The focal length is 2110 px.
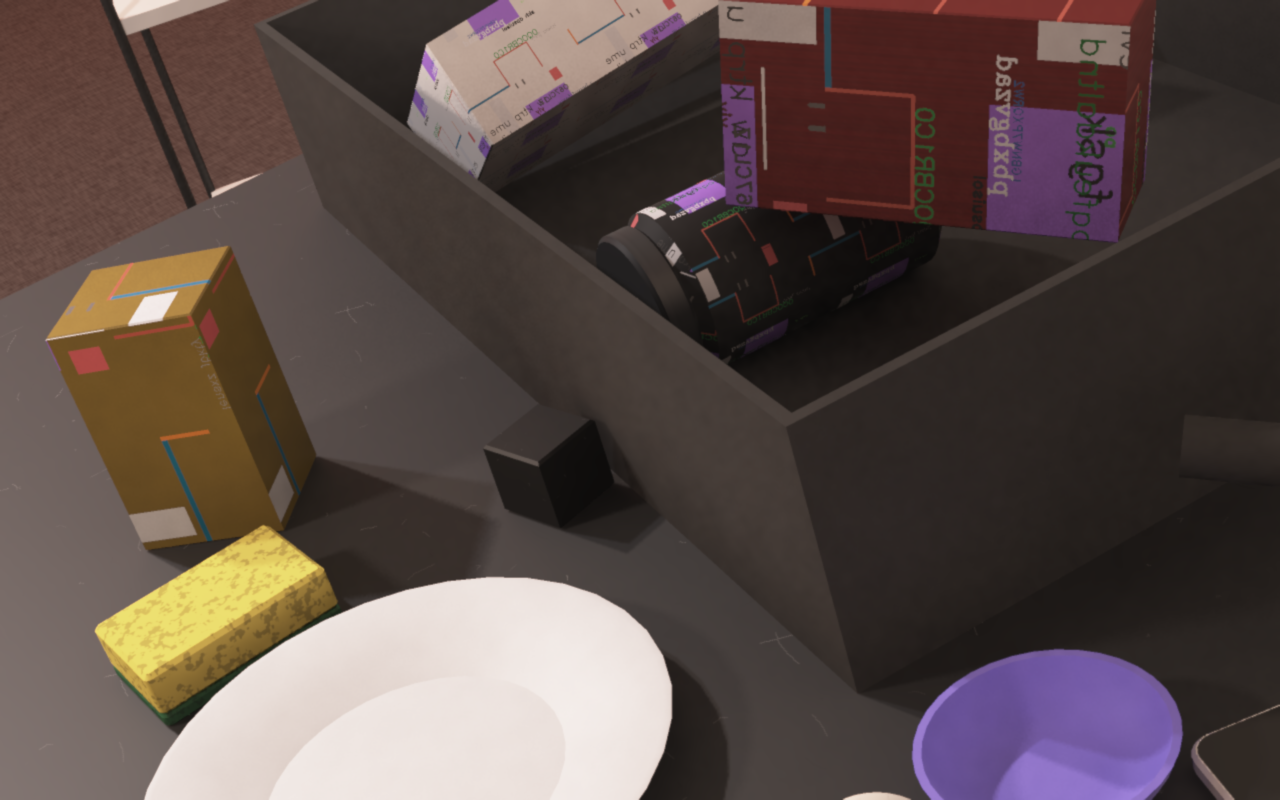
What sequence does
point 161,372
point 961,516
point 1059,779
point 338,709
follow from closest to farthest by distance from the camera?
point 1059,779 < point 961,516 < point 338,709 < point 161,372

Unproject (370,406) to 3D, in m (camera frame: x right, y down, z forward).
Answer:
(-0.133, 0.003, 1.041)

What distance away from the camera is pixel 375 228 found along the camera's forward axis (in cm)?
115.2

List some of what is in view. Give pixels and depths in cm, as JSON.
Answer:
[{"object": "box", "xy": [184, 398], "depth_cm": 92.9}]

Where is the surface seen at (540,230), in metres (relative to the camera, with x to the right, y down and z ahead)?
(-0.042, -0.071, 0.881)

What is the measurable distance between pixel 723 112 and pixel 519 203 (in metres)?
0.30

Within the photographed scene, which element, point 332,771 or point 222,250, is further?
point 222,250

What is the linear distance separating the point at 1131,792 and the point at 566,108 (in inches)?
20.66

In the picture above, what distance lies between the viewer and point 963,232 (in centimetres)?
102.7

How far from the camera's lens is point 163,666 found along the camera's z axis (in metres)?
0.85

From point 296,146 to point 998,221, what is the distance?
8.011ft

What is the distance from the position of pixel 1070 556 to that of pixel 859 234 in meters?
0.22

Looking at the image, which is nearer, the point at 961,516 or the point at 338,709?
the point at 961,516

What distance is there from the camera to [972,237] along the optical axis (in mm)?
1021

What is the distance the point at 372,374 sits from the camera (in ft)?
3.50

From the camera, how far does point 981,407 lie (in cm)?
74.5

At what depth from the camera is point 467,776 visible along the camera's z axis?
30.75 inches

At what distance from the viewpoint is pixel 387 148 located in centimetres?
104.1
